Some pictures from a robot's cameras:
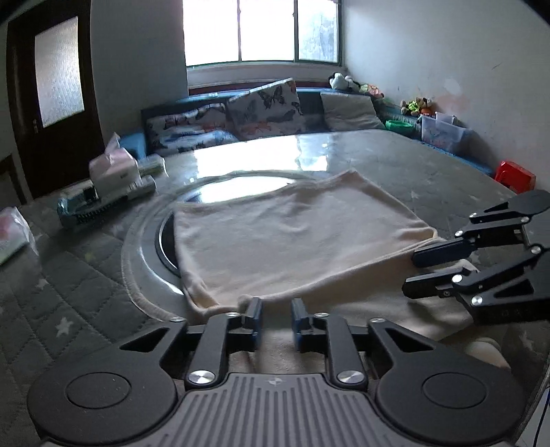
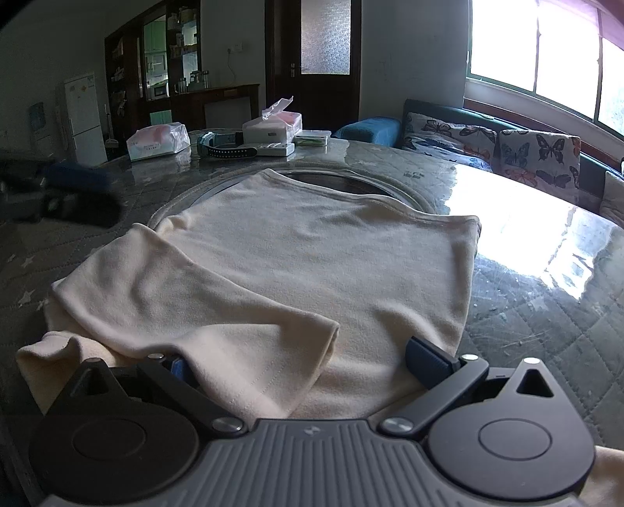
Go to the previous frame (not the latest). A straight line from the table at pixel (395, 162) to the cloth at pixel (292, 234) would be 35.5 cm long.
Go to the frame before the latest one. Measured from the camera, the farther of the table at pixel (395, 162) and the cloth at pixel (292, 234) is the table.
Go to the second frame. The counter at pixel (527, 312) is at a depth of 17.5 cm.
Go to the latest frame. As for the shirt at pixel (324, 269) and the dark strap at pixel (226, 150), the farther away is the dark strap.
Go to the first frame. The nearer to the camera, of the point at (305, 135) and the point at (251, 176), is the point at (251, 176).
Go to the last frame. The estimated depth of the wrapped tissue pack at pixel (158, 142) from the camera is 50.3 cm.
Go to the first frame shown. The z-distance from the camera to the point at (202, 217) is 31.0 cm.
